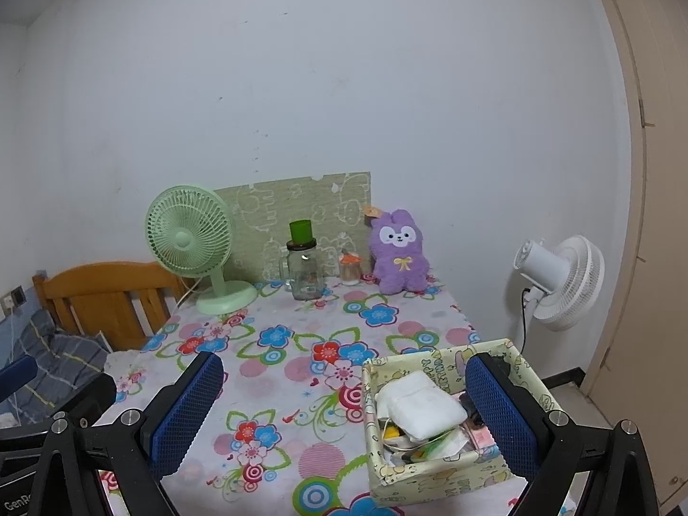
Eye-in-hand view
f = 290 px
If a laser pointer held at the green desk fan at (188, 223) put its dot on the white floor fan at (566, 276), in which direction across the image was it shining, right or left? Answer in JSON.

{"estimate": "right"}

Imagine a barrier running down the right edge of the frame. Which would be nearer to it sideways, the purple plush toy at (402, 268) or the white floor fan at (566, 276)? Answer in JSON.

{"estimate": "the white floor fan"}

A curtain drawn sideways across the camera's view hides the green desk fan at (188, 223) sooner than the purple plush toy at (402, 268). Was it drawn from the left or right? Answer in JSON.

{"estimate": "left"}

